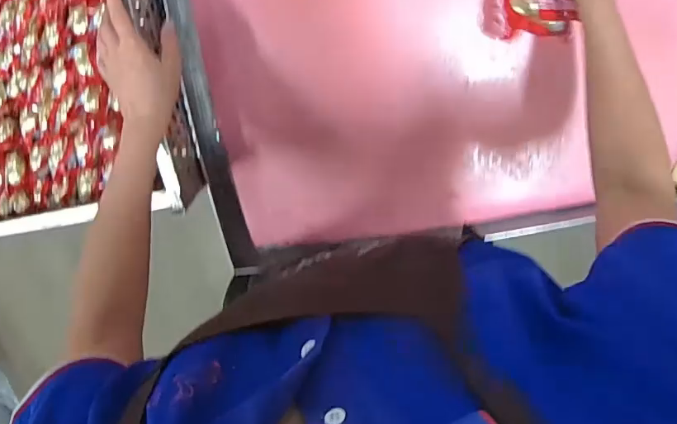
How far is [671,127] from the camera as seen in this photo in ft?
1.88

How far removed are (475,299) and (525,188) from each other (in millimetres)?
392

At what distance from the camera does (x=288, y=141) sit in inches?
24.66

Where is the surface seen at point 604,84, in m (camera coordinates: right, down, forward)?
(0.242, -0.113, 0.408)

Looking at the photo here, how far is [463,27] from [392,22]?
0.08m

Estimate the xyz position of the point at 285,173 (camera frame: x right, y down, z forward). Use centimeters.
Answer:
(-6.8, -4.8, 64.9)

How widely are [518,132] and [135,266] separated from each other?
0.46 metres

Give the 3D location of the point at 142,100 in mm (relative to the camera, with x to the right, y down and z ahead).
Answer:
(-204, -110, 487)

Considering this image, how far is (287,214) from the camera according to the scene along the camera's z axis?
675 millimetres

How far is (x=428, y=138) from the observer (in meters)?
0.60

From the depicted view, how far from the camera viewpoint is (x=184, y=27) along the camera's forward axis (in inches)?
23.07

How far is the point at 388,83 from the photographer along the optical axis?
58.2cm

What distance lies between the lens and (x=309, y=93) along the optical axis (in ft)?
1.96

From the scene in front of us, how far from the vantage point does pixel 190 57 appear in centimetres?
60.4

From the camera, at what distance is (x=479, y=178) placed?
0.62 meters
